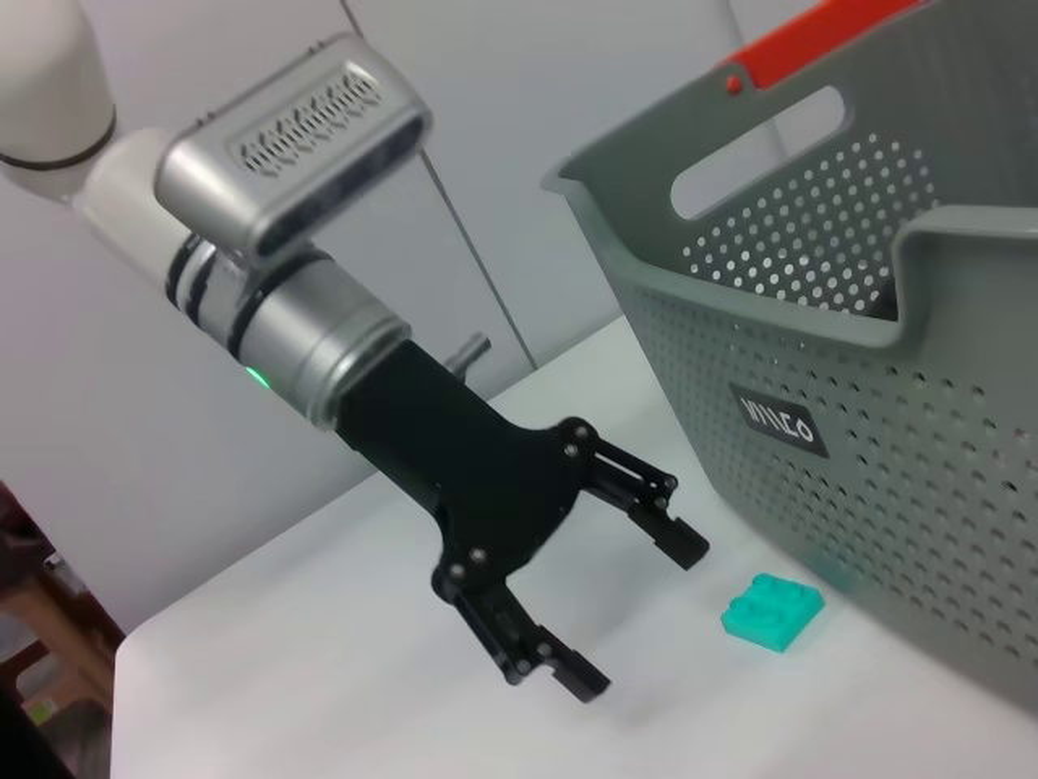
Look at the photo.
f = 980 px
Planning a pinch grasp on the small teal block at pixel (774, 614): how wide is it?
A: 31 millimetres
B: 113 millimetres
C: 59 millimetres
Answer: A
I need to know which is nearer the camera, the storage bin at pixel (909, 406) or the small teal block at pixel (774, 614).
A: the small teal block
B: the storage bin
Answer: B
